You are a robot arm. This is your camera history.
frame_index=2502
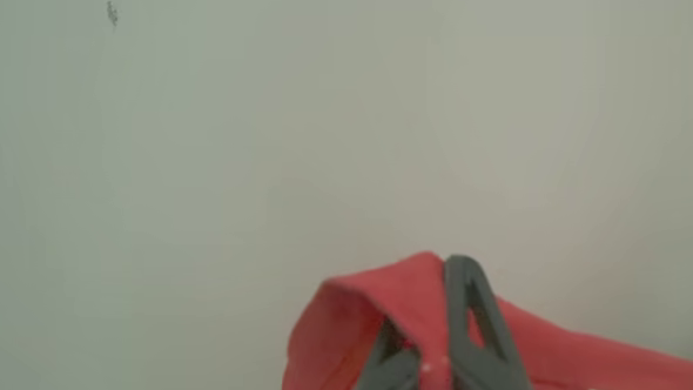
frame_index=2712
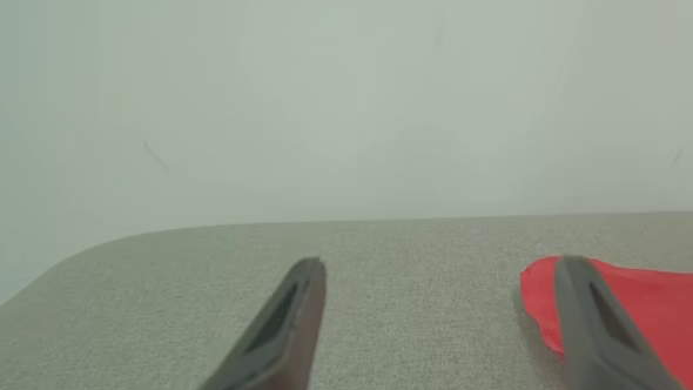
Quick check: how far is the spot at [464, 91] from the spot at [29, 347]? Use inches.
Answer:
Around 18.0 inches.
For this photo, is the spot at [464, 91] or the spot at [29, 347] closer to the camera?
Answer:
The spot at [29, 347].
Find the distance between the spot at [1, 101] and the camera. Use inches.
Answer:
Around 27.1 inches.
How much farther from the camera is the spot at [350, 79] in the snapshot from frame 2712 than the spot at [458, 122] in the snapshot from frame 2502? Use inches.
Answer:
10.0 inches.
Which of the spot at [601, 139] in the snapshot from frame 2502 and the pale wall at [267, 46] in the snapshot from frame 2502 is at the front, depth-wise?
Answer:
The pale wall at [267, 46] in the snapshot from frame 2502.
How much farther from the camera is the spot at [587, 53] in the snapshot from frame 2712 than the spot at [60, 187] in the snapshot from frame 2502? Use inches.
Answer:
11.4 inches.
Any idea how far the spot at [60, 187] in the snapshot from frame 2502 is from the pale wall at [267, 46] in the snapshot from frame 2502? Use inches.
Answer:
Around 4.9 inches.
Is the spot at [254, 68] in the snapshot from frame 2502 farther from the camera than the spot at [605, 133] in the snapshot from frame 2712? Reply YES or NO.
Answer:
NO.
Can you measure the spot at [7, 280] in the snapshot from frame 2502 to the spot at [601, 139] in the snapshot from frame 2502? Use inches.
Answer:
Around 15.8 inches.
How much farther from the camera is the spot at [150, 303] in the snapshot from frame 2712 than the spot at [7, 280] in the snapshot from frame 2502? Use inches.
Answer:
4.1 inches.
